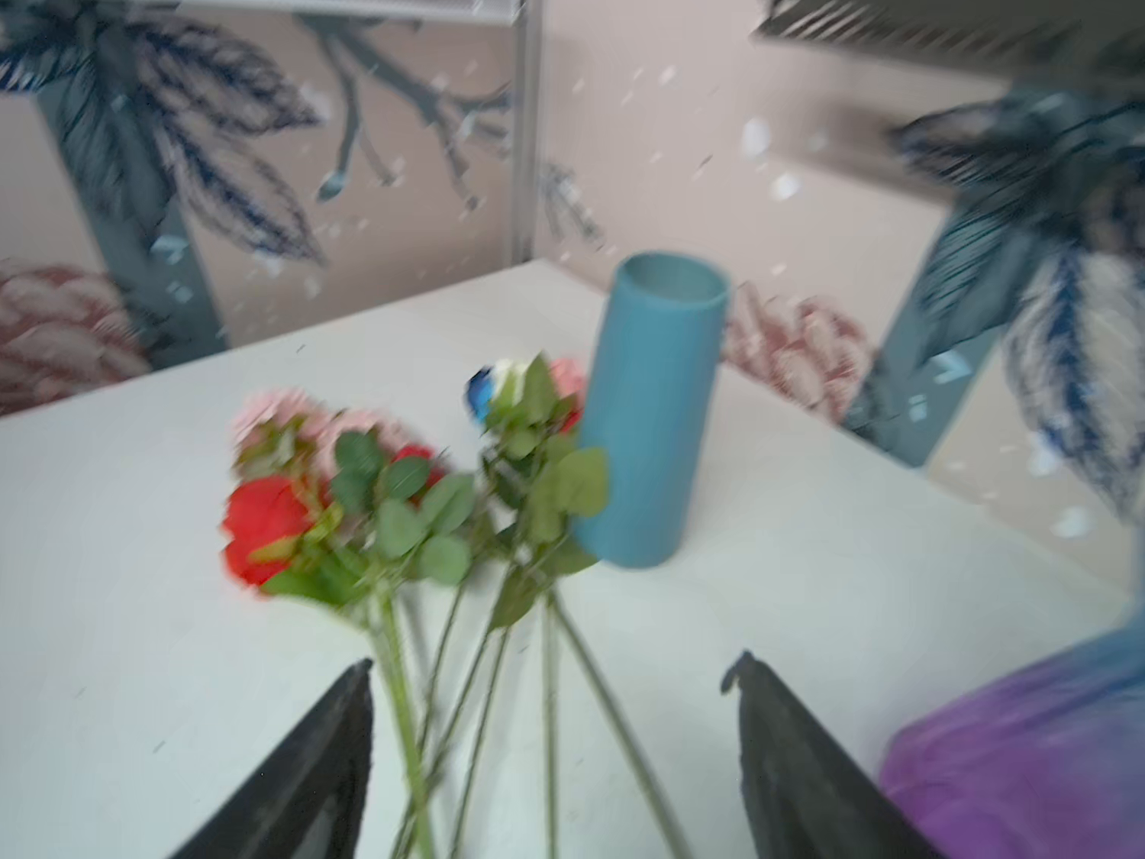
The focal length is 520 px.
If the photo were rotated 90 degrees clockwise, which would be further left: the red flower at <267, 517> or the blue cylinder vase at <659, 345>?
the red flower
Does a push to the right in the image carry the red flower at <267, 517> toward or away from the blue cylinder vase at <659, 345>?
toward
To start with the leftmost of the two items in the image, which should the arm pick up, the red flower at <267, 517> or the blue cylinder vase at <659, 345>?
the red flower
